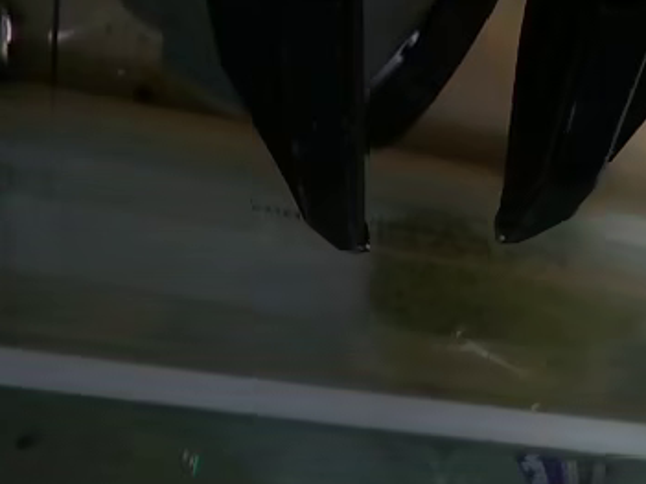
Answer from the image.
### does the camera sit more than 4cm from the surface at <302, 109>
Yes

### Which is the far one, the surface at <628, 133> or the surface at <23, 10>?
The surface at <23, 10>

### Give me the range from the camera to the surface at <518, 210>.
10.1cm

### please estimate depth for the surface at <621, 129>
8.4cm

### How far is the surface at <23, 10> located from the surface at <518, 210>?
58.3cm

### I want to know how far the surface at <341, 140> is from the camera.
8.7cm

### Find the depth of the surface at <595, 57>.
7.6cm

